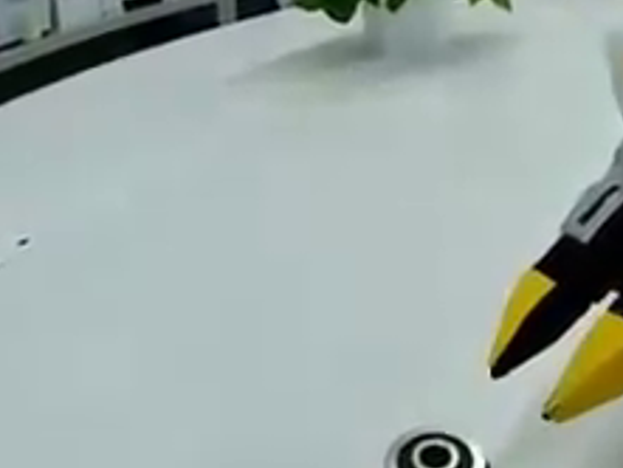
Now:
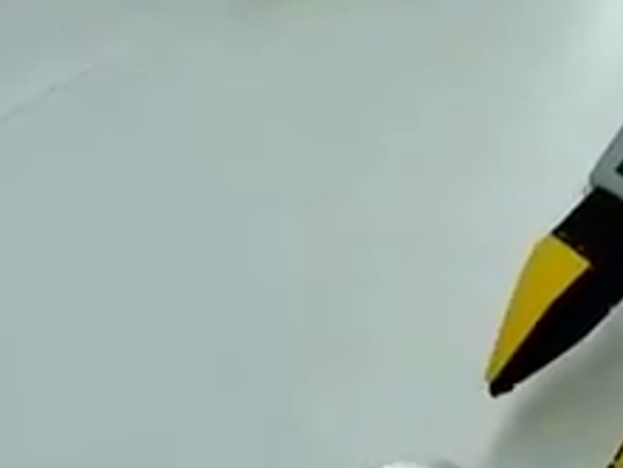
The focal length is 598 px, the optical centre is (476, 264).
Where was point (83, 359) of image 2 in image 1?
[214, 371]
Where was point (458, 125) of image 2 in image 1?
[490, 209]
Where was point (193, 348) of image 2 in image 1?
[293, 364]
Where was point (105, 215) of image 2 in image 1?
[223, 276]
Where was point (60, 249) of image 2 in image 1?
[190, 299]
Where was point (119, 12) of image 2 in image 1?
[211, 106]
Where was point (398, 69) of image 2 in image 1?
[447, 162]
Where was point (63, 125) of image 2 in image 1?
[179, 205]
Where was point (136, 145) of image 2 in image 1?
[242, 224]
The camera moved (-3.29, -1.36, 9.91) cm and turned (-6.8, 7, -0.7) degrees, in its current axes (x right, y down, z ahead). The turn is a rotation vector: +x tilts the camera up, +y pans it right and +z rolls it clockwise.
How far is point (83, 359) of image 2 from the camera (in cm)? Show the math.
Match in image 1: (214, 371)
Lens distortion: too large to triangulate
Depth ≈ 18.3 cm
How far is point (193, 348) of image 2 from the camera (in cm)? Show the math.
Match in image 1: (293, 364)
Lens distortion: too large to triangulate
Depth ≈ 19.6 cm
